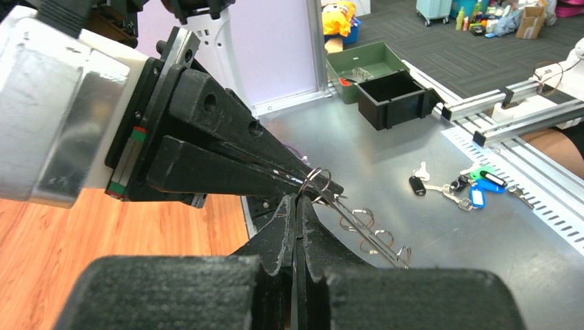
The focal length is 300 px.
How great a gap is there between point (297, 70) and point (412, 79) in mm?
306

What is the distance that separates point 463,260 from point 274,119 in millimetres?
548

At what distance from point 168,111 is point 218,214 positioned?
493mm

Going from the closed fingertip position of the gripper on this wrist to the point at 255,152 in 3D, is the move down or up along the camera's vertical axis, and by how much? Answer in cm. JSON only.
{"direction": "up", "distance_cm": 2.5}

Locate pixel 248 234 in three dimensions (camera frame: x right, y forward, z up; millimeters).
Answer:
(-89, 548, -122)

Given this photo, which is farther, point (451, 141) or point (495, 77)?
point (495, 77)

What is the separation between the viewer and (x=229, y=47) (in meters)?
0.43

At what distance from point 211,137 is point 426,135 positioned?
0.63 m

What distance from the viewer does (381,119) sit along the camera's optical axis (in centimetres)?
68.0

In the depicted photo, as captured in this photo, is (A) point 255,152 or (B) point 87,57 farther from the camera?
(A) point 255,152

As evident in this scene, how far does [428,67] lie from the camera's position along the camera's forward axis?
101.55 inches

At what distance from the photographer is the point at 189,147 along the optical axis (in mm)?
124

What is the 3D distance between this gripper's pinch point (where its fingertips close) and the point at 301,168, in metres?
0.04

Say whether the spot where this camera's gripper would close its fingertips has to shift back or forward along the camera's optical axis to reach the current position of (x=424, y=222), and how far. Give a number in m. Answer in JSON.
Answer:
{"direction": "forward", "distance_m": 0.358}

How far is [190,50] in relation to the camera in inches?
5.30

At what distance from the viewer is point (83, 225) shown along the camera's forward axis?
0.62 m

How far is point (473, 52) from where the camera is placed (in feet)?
8.73

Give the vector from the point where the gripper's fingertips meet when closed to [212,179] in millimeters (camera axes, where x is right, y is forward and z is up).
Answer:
(-39, -9, 12)

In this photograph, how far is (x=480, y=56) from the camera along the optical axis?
2.58m

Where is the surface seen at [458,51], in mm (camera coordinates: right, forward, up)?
(1480, 2714, 1068)

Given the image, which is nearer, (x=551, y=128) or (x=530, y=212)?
(x=530, y=212)

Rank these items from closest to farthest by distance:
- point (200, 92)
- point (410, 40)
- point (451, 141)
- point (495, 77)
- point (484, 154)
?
point (200, 92)
point (484, 154)
point (451, 141)
point (495, 77)
point (410, 40)

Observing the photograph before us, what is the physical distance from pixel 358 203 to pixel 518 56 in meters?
2.81

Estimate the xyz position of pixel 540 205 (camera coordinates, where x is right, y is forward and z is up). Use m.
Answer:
(0.412, 0.499, -0.065)

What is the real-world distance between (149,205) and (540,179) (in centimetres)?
77.2

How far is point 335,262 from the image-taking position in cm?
7.5

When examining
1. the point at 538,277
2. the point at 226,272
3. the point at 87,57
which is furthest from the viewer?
the point at 538,277
